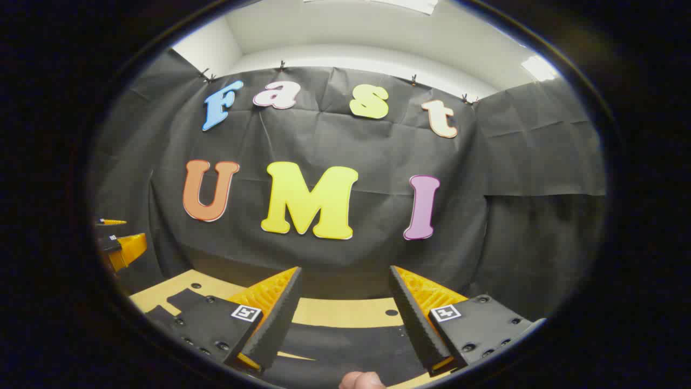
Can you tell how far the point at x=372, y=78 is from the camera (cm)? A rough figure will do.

80

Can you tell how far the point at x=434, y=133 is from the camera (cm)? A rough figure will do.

78

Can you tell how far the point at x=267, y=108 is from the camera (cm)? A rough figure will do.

67

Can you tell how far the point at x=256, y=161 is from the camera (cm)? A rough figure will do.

64

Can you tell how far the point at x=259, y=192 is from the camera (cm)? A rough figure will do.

63

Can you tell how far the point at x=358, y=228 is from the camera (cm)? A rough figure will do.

65

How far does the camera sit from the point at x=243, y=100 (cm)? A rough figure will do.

64

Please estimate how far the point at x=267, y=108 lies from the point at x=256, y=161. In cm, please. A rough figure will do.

32

